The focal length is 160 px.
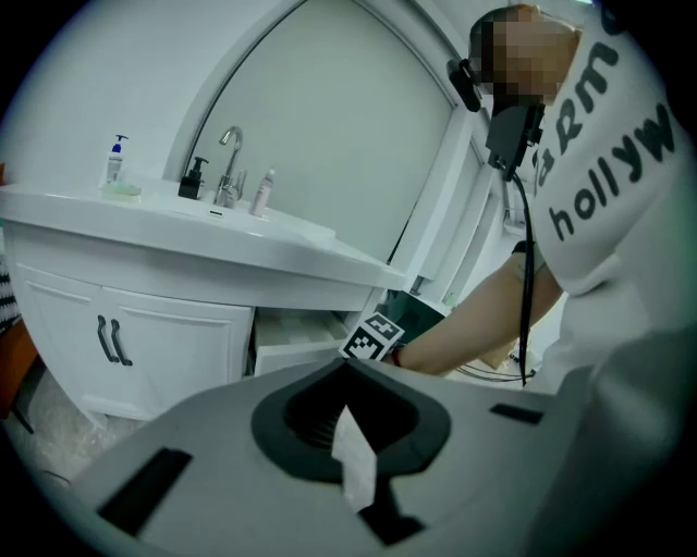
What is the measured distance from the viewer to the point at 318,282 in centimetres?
33.8

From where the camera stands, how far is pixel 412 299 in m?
0.829

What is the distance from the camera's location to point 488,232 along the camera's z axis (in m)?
2.161

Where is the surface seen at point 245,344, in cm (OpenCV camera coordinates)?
(-22.1, 14.2, 31.0)

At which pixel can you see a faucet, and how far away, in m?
[224,189], 0.434 m

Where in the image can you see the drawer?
[285, 345]

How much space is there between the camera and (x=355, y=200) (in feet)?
3.335

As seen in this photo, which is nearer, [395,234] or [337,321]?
[337,321]

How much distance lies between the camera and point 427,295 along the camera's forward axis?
2.114 metres

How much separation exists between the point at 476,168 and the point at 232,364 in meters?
2.852

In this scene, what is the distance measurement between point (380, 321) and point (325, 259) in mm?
140

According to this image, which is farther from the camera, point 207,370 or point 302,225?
point 302,225

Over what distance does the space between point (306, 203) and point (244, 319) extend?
770 millimetres

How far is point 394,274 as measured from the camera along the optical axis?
40.5 cm

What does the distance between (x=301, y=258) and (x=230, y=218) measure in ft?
1.303

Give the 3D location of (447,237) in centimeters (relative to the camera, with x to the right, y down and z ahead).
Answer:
(121.5, -50.7, 179.8)

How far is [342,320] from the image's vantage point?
1.673ft

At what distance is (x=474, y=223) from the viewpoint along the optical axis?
5.647ft

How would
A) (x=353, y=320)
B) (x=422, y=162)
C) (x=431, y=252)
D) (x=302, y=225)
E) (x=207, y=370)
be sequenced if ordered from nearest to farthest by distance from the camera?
(x=207, y=370) → (x=353, y=320) → (x=302, y=225) → (x=422, y=162) → (x=431, y=252)
